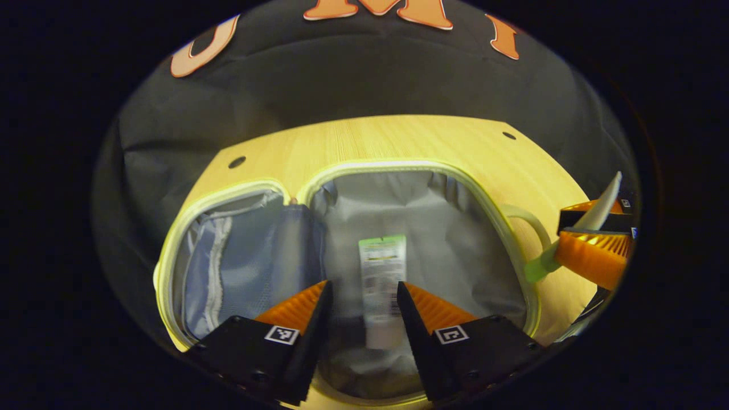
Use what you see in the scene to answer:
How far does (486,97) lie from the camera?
167 mm

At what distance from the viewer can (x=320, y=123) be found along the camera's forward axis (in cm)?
18.1
